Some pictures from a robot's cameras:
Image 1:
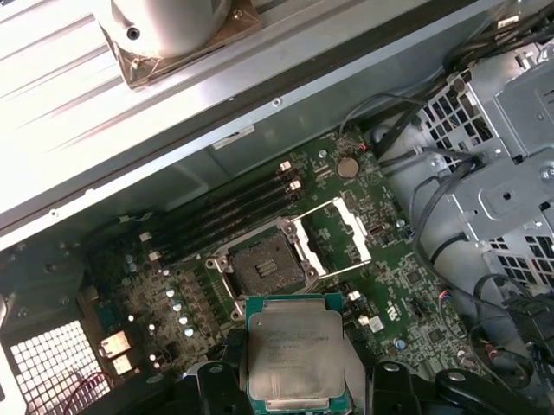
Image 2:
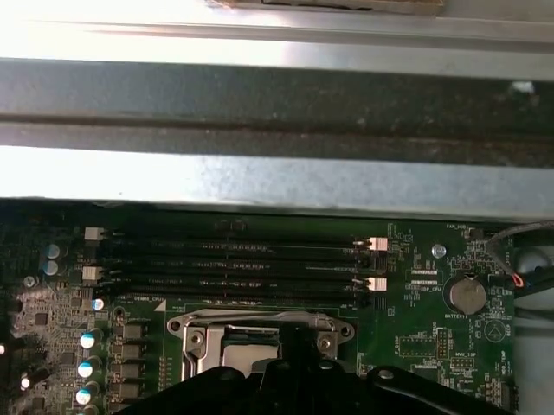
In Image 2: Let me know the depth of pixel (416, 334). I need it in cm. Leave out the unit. 19.1
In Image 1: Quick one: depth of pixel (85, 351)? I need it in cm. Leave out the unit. 28.5
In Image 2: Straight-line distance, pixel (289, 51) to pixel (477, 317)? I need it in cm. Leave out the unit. 19.9
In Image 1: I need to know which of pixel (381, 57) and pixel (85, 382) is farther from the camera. pixel (85, 382)
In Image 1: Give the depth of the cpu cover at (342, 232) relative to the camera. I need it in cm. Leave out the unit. 33.2
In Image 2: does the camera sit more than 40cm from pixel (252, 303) Nope.
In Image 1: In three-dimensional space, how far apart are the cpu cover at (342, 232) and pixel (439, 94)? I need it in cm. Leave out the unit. 15.1
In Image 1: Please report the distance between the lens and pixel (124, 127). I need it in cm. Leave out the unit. 36.4
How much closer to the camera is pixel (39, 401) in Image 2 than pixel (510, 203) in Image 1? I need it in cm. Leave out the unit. 6.6
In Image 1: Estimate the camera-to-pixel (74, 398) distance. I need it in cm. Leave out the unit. 25.0
